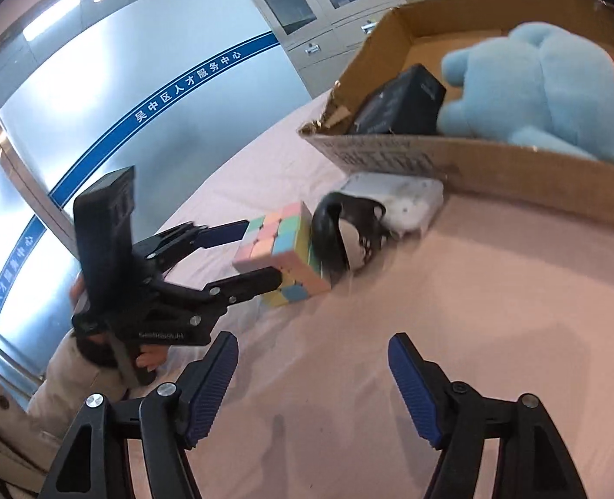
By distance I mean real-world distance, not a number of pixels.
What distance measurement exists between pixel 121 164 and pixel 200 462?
1.374 m

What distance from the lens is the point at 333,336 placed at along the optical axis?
0.545ft

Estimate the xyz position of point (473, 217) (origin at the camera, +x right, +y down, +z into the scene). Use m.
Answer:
(0.125, -0.025, 0.172)

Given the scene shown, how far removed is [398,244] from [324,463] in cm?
15.6

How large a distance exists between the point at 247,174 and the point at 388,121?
1.151 feet

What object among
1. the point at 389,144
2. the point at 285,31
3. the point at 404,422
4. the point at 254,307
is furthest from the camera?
the point at 285,31

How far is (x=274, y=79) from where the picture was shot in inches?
53.47

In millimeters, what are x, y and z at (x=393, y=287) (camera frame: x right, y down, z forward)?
(57, 25, 170)

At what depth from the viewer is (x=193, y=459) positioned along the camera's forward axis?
0.445 ft

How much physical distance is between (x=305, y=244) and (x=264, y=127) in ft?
4.931

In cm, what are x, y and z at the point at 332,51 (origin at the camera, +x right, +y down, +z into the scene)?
(12.5, -102.3, 110.1)

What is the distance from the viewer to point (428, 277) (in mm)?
161

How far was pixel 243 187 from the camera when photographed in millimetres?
453

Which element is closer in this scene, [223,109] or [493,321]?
[493,321]

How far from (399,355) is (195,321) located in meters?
0.122

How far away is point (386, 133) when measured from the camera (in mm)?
186

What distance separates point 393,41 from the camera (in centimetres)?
31.2

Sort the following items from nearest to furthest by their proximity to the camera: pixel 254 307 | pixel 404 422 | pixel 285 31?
pixel 404 422
pixel 254 307
pixel 285 31

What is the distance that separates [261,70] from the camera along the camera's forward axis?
129.2 cm

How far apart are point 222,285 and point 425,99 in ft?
0.750

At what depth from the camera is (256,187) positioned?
41.7 cm

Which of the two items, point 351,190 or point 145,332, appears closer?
point 145,332

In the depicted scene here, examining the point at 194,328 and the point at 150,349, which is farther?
the point at 150,349
